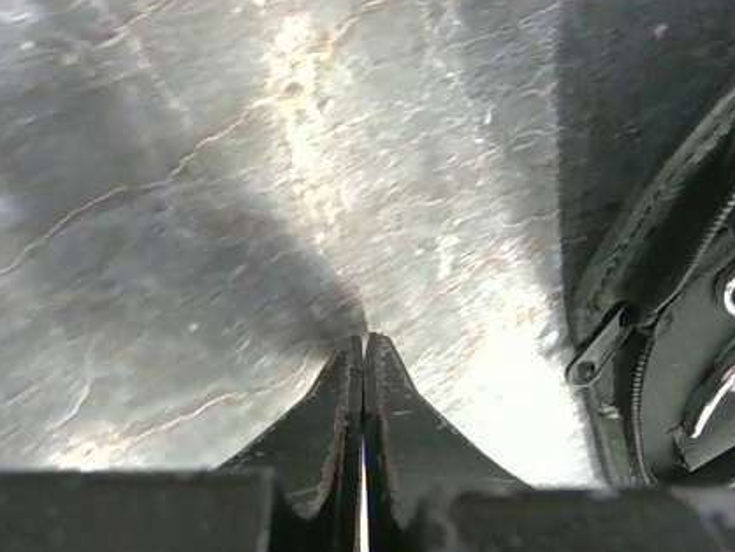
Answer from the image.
1. Work out how far pixel <431, 241> is from the camera's viewpoint.
Close to 150 millimeters.
2. checking depth order, pixel <563, 396> or pixel <166, 76> nearer the camera?
Pixel <166, 76>, by the look of it.
3. Which one is closer up, pixel <6, 341> or pixel <570, 162>?
Pixel <6, 341>, I think.
4. Looking at this photo, would you say pixel <565, 113> is nearer to the camera than pixel <213, 72>?
no
5. Measure the straight-line distance from pixel <563, 396> to pixel <6, 341>.
Estimated: 141 millimeters.
6. dist pixel <565, 113> to pixel <213, 72>?
About 76 millimeters.
